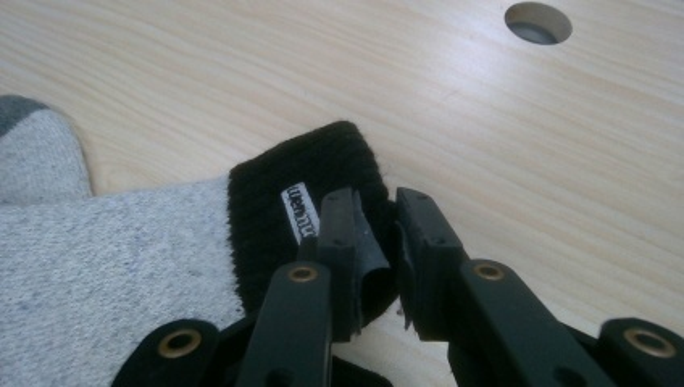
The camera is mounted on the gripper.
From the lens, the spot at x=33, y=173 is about 19.3 cm away.
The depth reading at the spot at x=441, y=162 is 21.0 cm.
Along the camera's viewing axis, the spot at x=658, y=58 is 24.8 cm out.
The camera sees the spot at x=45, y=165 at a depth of 19.5 cm.
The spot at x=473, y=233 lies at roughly 19.0 cm from the camera.
